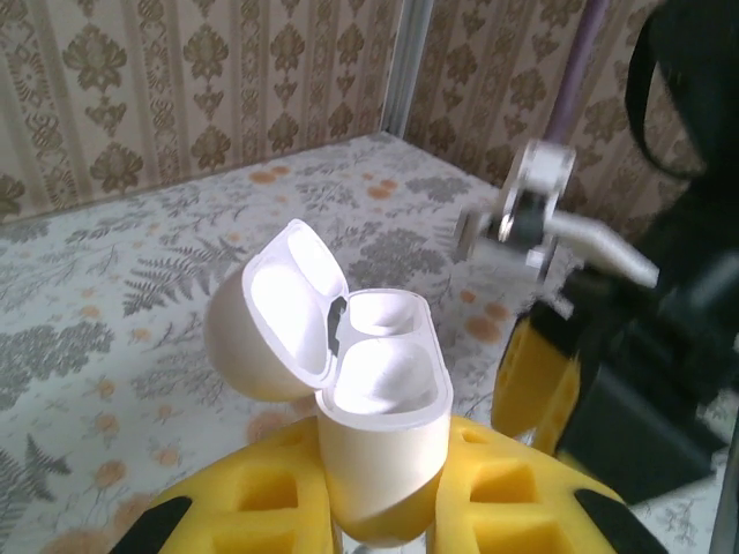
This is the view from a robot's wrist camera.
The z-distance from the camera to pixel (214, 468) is 7 cm.
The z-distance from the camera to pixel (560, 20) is 70 cm.
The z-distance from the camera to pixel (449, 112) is 89 cm.
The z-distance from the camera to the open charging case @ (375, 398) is 7 cm.
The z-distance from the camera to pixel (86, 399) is 36 cm.
